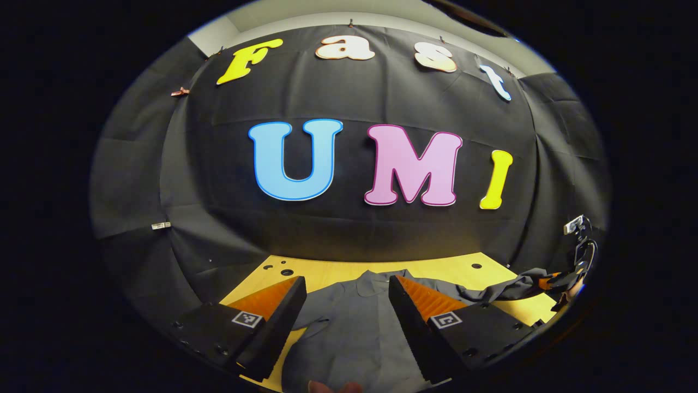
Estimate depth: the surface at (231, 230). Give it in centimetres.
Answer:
65.5 centimetres
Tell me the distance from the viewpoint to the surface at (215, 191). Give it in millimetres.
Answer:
585 millimetres
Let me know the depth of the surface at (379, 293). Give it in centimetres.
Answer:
50.5 centimetres
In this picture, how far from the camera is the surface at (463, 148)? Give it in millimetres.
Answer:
521 millimetres
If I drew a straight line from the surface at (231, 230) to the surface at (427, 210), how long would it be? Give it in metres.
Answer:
0.834 metres
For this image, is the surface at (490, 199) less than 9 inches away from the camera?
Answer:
no
